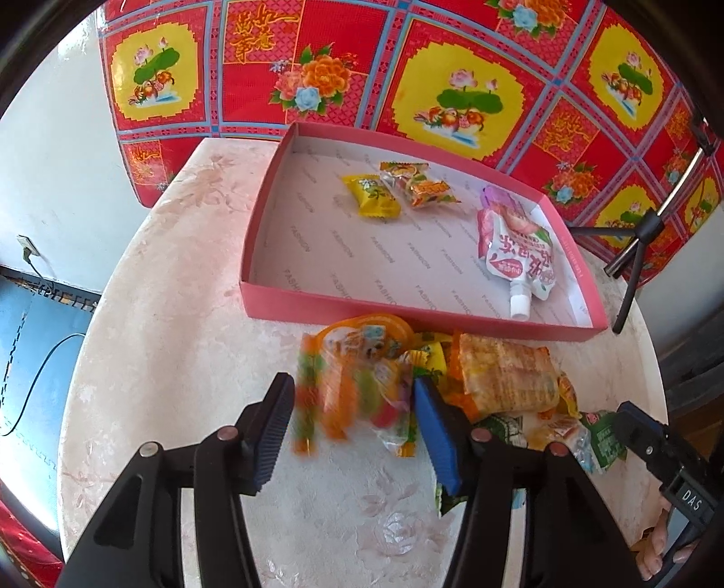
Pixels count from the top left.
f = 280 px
Q1. From where the camera stands, is pixel 416,165 or pixel 477,439 closer?
A1. pixel 477,439

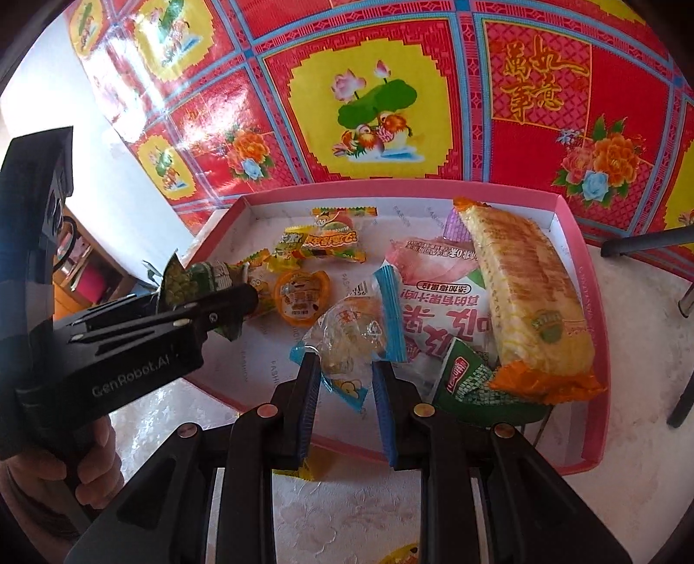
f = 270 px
Q2. From where the camera stands, is pixel 172,268 or pixel 186,415 closer?
A2. pixel 172,268

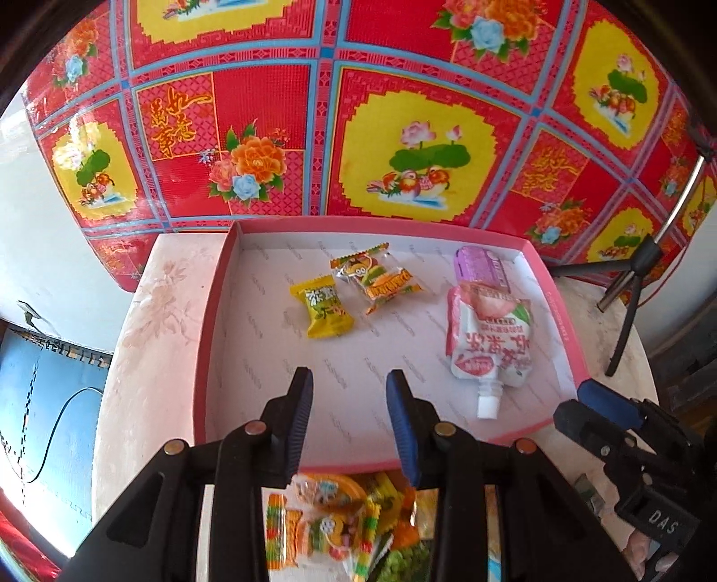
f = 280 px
Q3. From where the camera stands, is pixel 405,430 or pixel 318,250 closer?
A3. pixel 405,430

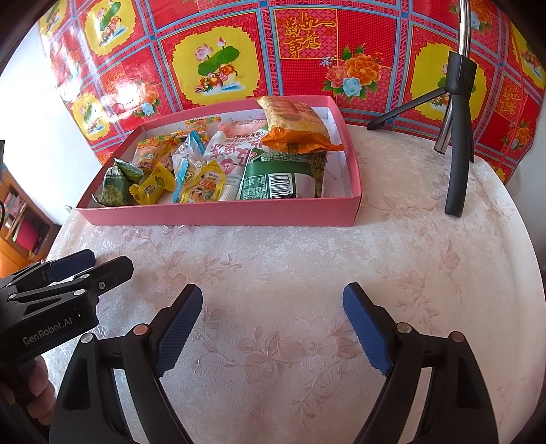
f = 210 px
Q4. From where the camera stands, is pixel 304,149 or pixel 194,187 closer?
A4. pixel 304,149

